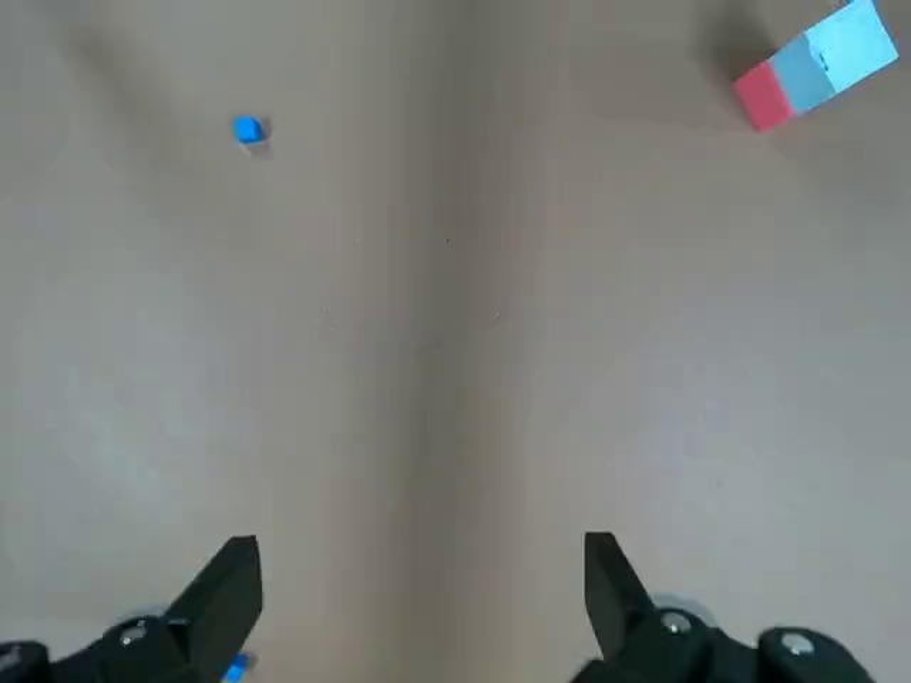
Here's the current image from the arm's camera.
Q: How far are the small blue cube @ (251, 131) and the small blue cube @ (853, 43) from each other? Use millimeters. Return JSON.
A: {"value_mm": 565}
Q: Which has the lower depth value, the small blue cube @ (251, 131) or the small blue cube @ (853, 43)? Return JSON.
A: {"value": "small blue cube @ (853, 43)"}
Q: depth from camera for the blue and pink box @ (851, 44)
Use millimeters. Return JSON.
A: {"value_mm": 459}
